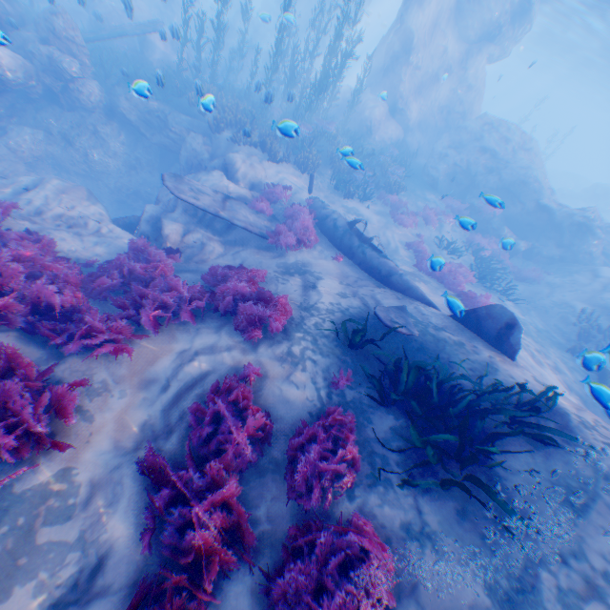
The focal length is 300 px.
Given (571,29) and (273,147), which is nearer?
(273,147)

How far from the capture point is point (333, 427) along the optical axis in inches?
177

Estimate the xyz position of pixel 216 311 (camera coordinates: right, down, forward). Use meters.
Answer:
(-1.88, 0.13, 6.52)

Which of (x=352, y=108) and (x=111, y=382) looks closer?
(x=111, y=382)

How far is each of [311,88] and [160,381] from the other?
1751 centimetres

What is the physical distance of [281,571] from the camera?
3305 mm

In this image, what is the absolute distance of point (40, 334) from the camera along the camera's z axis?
4.62m

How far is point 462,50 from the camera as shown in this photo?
2155 centimetres

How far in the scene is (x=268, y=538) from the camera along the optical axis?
370cm

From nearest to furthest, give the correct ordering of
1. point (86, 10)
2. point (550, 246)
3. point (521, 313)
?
point (521, 313)
point (550, 246)
point (86, 10)

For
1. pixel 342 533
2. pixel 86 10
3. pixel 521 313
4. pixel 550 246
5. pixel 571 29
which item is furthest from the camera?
pixel 571 29

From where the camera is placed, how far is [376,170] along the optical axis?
63.6 ft

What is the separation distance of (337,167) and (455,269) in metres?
8.71

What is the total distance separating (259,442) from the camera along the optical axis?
4.51 m

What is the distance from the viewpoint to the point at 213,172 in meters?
12.4

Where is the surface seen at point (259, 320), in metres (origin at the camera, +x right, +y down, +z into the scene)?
(-0.89, 0.31, 5.97)

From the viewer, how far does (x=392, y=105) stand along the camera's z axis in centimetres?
2139

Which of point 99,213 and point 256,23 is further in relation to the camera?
point 256,23

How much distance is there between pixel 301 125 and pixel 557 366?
1608 cm

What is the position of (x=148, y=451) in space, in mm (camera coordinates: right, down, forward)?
(-2023, 1888, 3936)

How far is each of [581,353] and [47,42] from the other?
21813 millimetres

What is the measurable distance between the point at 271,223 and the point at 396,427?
8572 millimetres

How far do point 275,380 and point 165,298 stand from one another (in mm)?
2736
